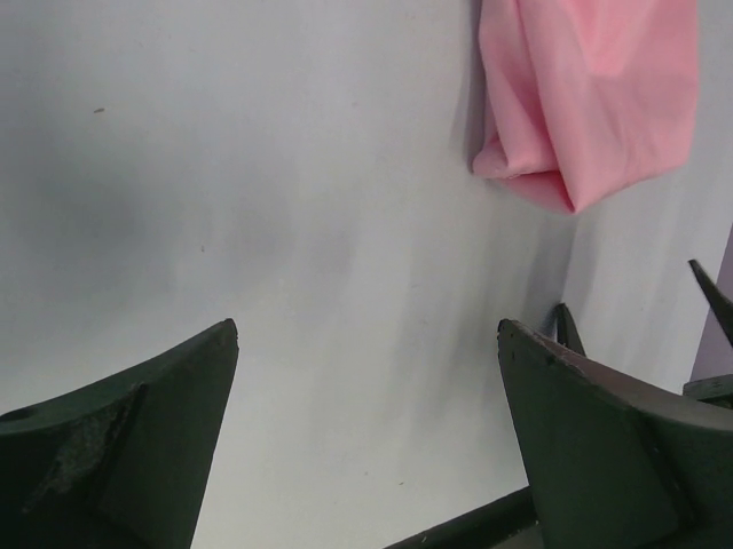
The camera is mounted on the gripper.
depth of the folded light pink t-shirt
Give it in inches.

9.0in

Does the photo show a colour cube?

no

